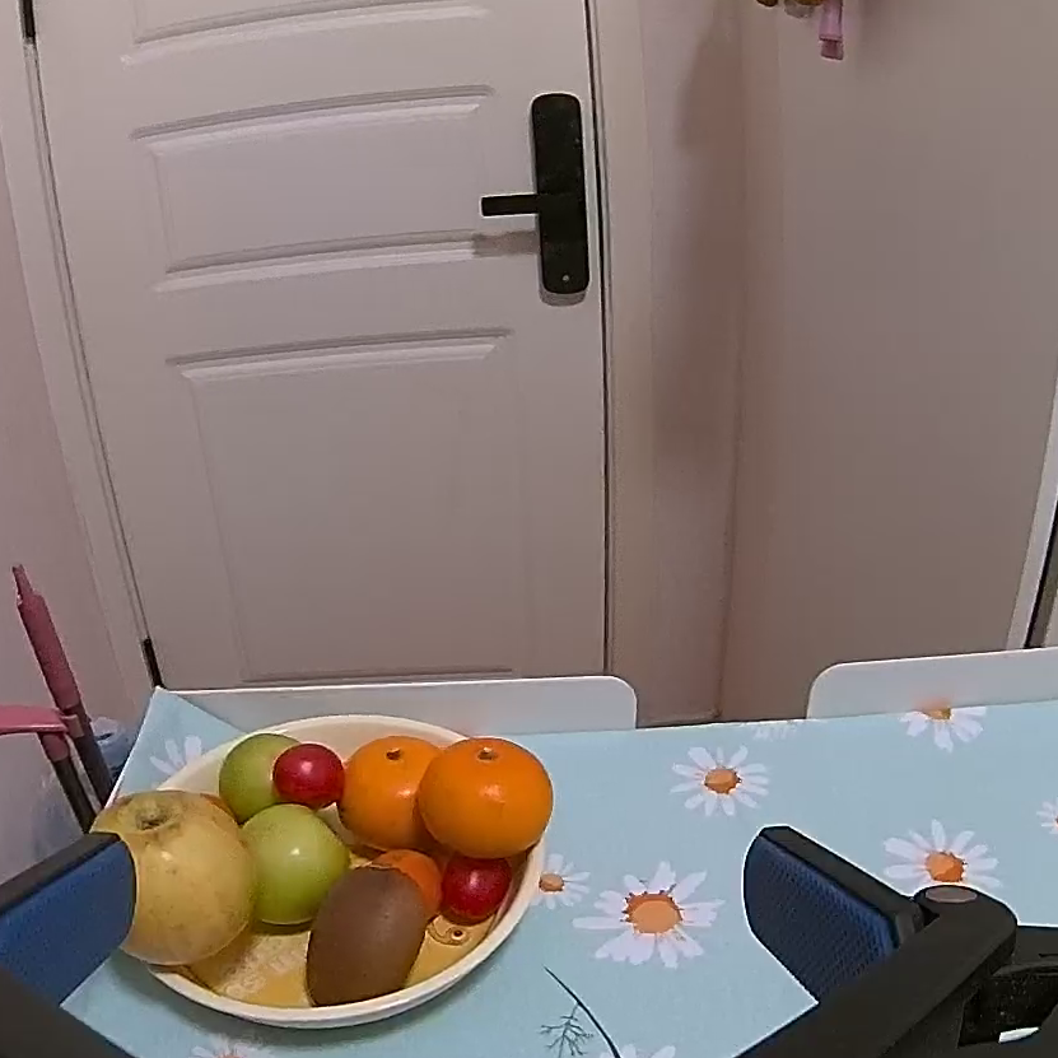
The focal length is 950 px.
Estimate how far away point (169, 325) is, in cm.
130.9
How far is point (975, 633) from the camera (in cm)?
64.4
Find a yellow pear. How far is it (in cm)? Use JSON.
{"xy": [187, 876], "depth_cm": 34.8}
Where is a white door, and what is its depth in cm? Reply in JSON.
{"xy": [325, 227], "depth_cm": 123.2}
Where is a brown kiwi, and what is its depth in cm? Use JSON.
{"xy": [366, 933], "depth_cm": 37.1}
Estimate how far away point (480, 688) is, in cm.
53.5
